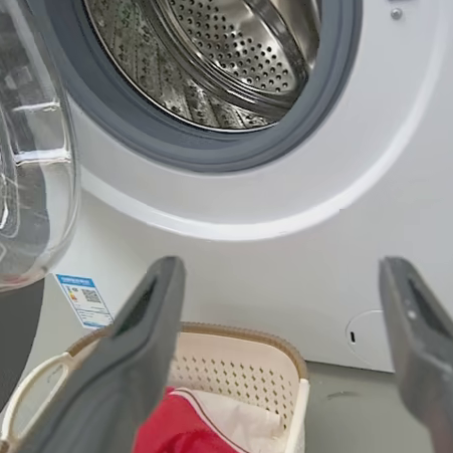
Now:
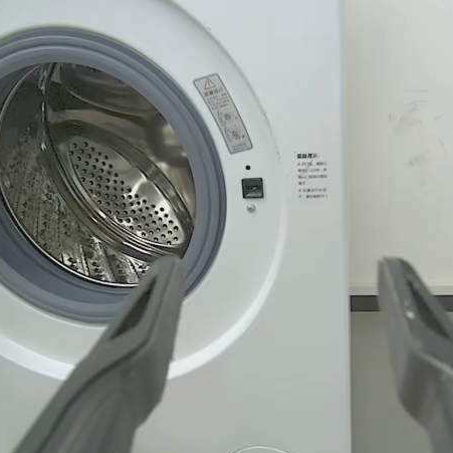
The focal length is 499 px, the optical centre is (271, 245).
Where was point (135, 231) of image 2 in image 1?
[240, 78]
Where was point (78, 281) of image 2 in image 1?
[183, 127]
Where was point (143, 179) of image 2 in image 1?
[247, 13]
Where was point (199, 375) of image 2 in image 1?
[319, 231]
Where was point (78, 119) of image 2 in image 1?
out of view
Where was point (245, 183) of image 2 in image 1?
out of view
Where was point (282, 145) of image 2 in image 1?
out of view
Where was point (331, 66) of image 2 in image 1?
out of view
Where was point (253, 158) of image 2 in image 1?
out of view
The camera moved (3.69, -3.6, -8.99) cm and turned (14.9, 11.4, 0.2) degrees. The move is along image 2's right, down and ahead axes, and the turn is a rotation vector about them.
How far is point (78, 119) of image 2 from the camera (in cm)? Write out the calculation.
Same point in image 1: out of view, so can't triangulate
Depth by eye ≈ 92.1 cm
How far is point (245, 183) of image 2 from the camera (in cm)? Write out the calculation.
Same point in image 1: out of view, so can't triangulate
Depth by eye ≈ 52.3 cm
